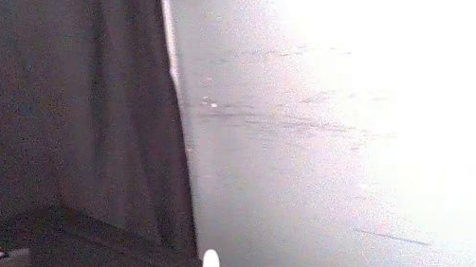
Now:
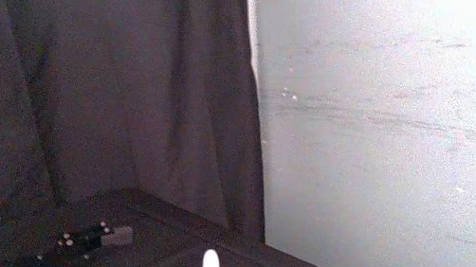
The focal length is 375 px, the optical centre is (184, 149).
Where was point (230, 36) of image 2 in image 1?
[148, 47]
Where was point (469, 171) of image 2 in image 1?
[369, 169]
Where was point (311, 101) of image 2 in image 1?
[229, 109]
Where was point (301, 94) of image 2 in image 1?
[219, 102]
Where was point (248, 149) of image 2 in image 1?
[173, 158]
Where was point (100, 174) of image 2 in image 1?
[20, 193]
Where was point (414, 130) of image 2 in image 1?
[321, 132]
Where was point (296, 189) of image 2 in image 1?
[222, 195]
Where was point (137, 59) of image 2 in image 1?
[53, 71]
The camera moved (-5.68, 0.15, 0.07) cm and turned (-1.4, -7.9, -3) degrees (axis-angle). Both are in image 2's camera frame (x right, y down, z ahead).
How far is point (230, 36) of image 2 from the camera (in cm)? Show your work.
Match in image 1: (148, 47)
Lens distortion: small
Corrected for the turn = (148, 47) rotated by (1.4, 7.9, 3) degrees = (205, 37)
Disparity in x = 205 - 230 = -25 px
Pixels from centre = 205 - 184 = 21 px
Depth = (focal length * move right - pixels from centre * move ahead) / disparity = (375 * (-5.68) - 21 * 0.07) / (-25) = (-2130 - 1.47) / (-25) = -2131.47 / (-25) = 85.3 cm
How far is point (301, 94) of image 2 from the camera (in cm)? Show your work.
Match in image 1: (219, 102)
Lens distortion: small
Corrected for the turn = (219, 102) rotated by (1.4, 7.9, 3) degrees = (275, 95)
Disparity in x = 275 - 301 = -26 px
Pixels from centre = 275 - 184 = 91 px
Depth = (focal length * move right - pixels from centre * move ahead) / disparity = (375 * (-5.68) - 91 * 0.07) / (-26) = (-2130 - 6.37) / (-26) = -2136.37 / (-26) = 82.2 cm
